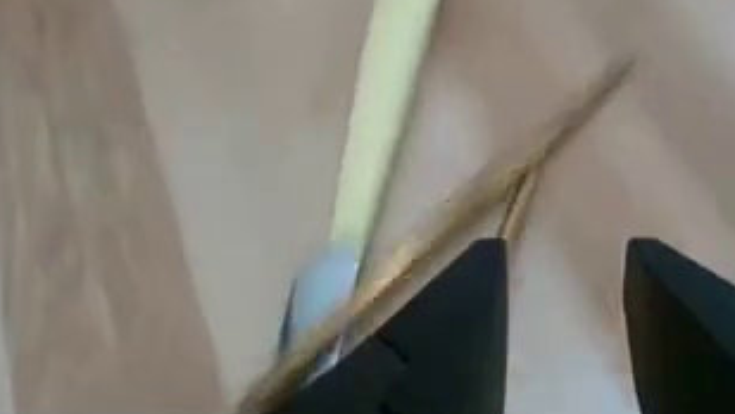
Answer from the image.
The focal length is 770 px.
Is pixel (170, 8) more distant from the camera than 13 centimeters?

yep

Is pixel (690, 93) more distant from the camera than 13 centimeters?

yep

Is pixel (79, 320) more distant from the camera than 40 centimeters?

nope

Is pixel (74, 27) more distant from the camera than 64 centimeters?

nope

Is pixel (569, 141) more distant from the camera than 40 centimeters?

nope

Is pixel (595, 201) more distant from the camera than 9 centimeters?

yep

